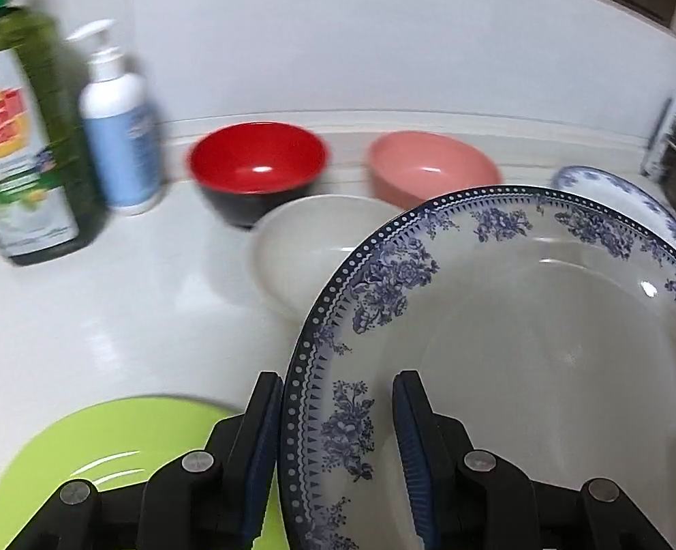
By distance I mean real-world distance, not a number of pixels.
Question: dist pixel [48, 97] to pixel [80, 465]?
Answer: 9.9 inches

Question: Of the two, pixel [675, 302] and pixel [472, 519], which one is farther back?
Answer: Pixel [675, 302]

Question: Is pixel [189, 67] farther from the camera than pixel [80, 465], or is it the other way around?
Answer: Pixel [189, 67]

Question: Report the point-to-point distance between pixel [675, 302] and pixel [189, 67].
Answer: 16.2 inches

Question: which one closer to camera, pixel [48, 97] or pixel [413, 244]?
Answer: Pixel [413, 244]

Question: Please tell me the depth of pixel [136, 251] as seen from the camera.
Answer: 13.1 inches

